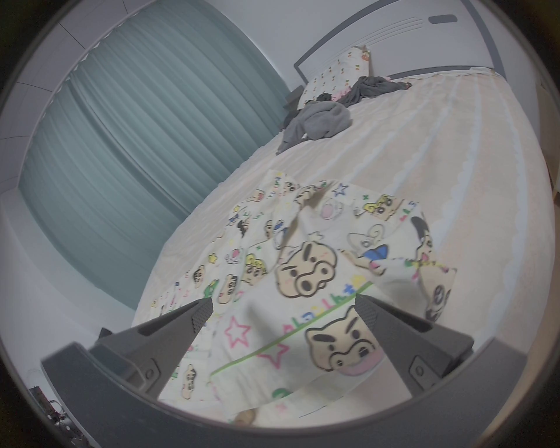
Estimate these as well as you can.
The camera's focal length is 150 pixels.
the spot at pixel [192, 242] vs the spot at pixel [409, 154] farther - The spot at pixel [192, 242]
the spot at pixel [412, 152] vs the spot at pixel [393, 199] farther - The spot at pixel [412, 152]
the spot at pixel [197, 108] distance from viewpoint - 107.3 cm
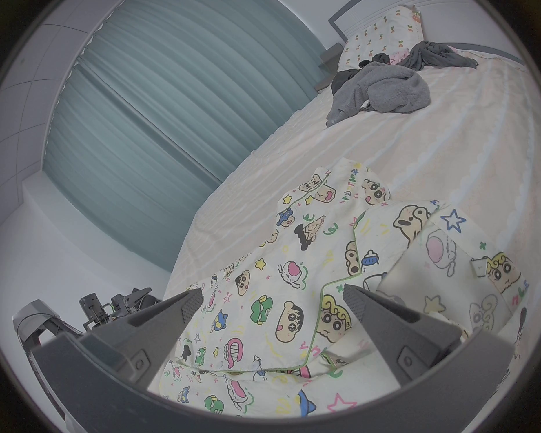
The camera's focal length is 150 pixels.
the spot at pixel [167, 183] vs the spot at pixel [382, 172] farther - The spot at pixel [167, 183]
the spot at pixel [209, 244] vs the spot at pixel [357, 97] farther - The spot at pixel [209, 244]
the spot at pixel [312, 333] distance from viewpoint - 13.3 cm
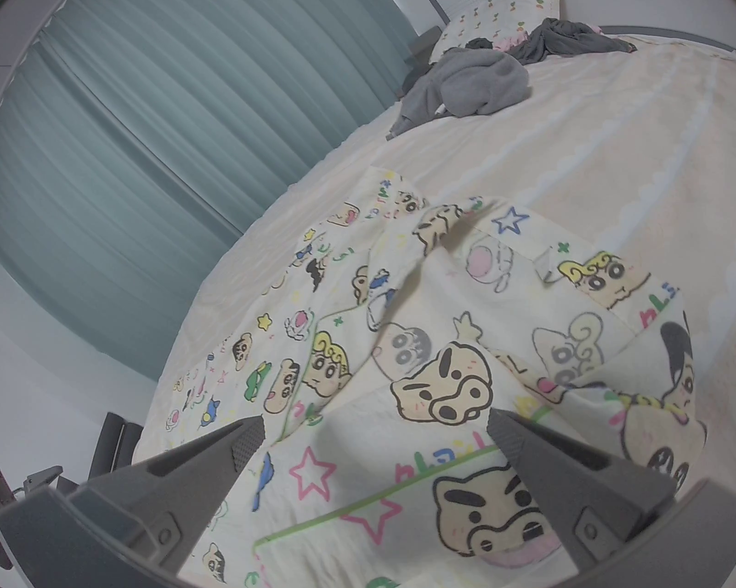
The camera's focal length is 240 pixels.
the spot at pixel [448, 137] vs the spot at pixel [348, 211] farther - The spot at pixel [448, 137]
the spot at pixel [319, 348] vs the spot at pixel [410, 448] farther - The spot at pixel [319, 348]
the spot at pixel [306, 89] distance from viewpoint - 106.7 cm
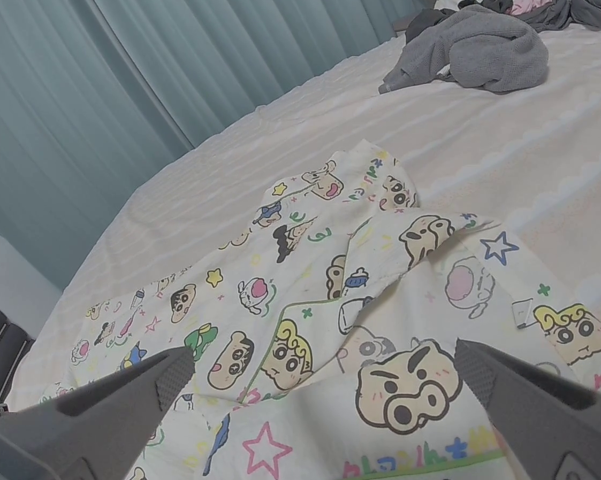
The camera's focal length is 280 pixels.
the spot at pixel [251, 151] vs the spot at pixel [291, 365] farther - The spot at pixel [251, 151]
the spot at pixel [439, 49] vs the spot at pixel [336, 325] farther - The spot at pixel [439, 49]
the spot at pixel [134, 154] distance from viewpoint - 140.1 cm
